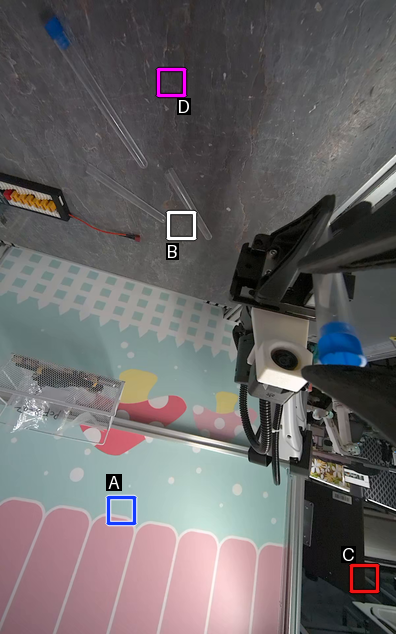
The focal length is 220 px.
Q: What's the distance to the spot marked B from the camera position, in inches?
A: 18.3 inches
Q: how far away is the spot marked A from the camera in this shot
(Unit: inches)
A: 22.2 inches
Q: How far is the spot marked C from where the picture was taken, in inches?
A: 24.1 inches
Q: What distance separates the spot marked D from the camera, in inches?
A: 10.6 inches
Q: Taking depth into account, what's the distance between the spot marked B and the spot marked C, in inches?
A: 40.7 inches
